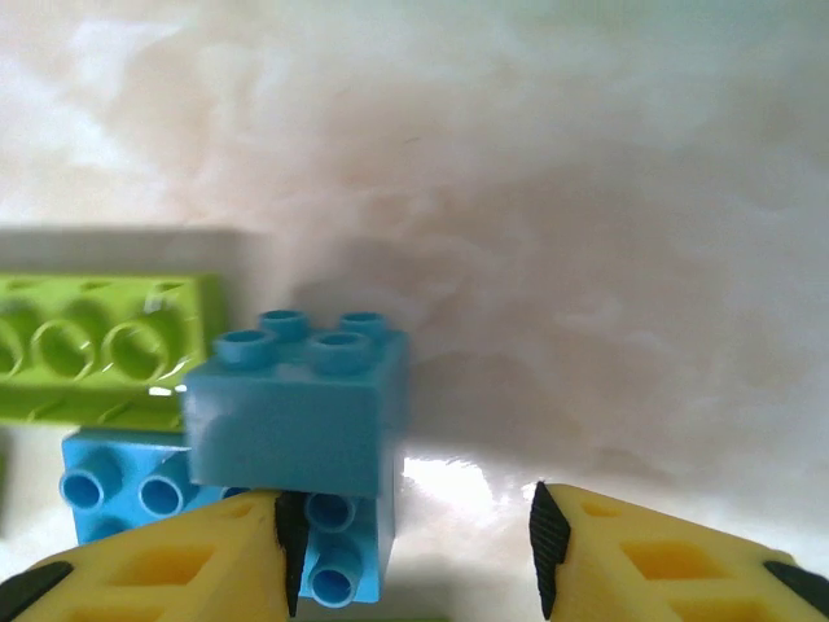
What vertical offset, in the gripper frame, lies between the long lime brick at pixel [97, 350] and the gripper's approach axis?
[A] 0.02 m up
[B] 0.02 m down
[A] 0.02 m up
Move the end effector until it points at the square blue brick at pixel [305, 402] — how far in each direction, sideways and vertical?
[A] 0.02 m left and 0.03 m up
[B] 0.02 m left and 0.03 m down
[A] 0.02 m left and 0.03 m up
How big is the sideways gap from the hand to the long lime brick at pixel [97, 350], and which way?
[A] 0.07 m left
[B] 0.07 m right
[A] 0.07 m left
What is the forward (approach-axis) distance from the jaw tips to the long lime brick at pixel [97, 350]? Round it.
0.02 m.
